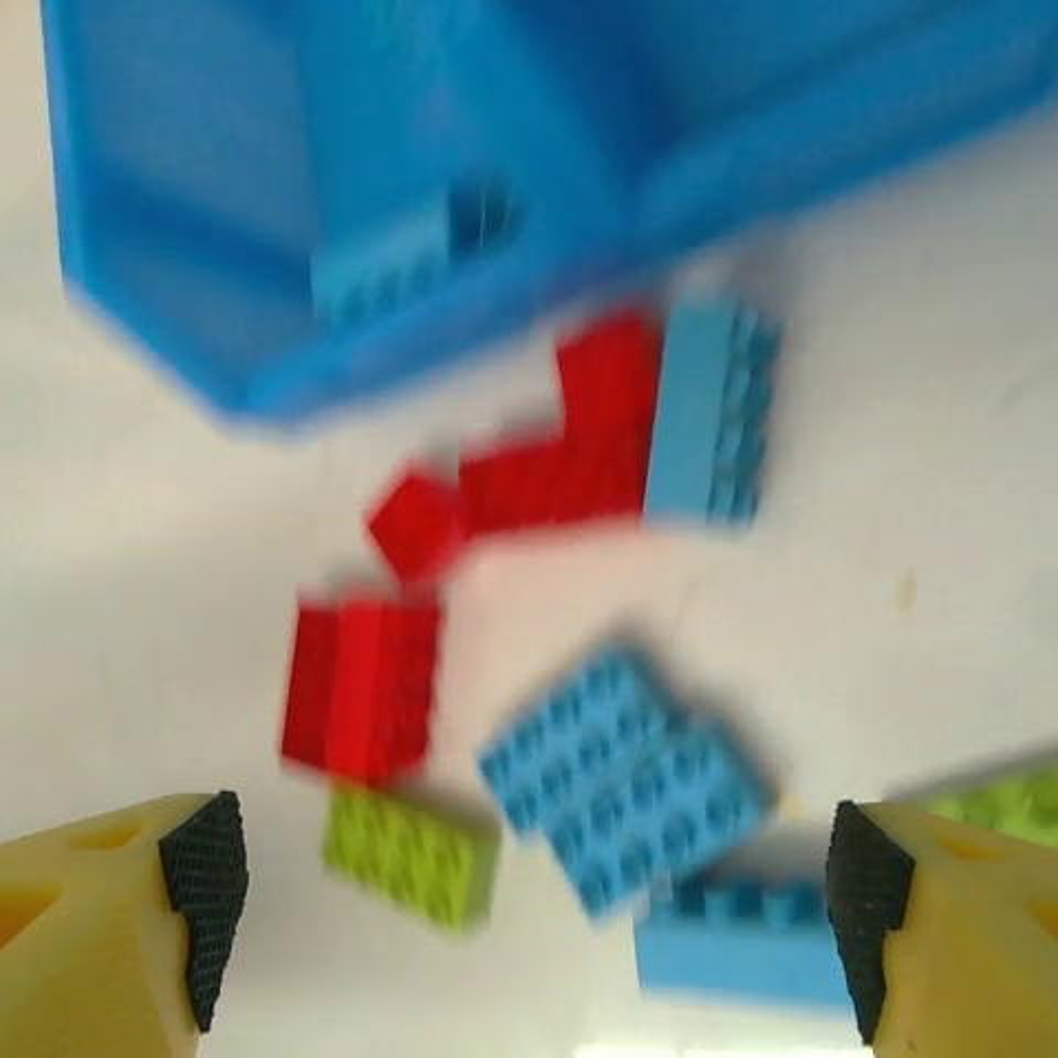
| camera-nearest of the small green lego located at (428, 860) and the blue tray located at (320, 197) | small green lego |
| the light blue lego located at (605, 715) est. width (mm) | 31 |
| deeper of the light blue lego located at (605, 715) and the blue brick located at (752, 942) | light blue lego |
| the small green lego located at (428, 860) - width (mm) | 32 |
